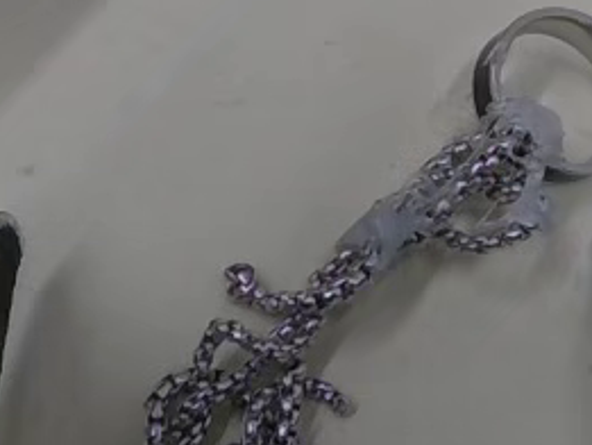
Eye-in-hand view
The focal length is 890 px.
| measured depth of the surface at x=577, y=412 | 4 inches |
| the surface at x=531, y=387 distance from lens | 4 inches |
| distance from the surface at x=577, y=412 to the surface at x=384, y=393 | 1 inch |
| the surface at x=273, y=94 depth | 5 inches |
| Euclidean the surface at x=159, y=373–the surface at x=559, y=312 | 2 inches |
